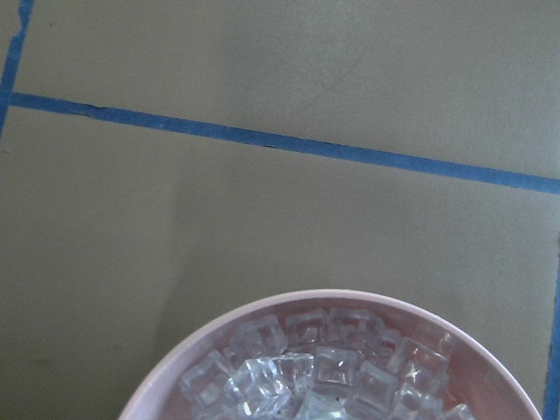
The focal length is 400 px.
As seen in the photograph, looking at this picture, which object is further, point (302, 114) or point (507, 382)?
point (302, 114)

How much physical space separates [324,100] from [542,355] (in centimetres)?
22.6

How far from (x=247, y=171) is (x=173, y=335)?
0.397ft

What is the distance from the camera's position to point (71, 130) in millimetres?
283

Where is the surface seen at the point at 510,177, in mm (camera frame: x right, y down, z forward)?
(158, -22, 279)

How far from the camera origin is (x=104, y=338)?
27.0 cm

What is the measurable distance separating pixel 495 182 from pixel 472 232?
0.126 feet

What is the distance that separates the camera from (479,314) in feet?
0.89

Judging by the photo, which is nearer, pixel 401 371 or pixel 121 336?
pixel 401 371

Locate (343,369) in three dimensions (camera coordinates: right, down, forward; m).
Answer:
(0.033, 0.086, 0.217)

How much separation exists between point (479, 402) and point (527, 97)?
8.16 inches

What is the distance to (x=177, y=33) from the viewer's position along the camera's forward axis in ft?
0.95

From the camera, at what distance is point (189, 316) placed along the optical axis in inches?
10.66

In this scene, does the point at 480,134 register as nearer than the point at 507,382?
No

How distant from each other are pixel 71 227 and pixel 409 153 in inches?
9.36

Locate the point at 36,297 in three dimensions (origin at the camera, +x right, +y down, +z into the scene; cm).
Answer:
(-16.5, 6.0, 27.2)

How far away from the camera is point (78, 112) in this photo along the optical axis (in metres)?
0.28

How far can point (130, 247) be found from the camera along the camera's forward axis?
0.903 feet

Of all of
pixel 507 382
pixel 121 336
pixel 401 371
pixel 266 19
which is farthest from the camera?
pixel 266 19

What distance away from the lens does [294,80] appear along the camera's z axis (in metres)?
0.29

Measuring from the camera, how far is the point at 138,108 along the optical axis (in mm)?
284

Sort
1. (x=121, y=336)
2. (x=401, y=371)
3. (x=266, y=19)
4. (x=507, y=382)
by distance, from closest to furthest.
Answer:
(x=507, y=382) < (x=401, y=371) < (x=121, y=336) < (x=266, y=19)

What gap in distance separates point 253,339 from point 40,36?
10.25 inches
